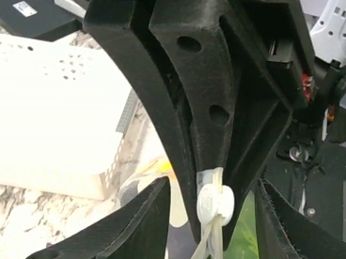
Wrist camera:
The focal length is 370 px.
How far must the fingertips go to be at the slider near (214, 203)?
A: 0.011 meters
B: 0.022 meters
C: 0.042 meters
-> A: 0.011 meters
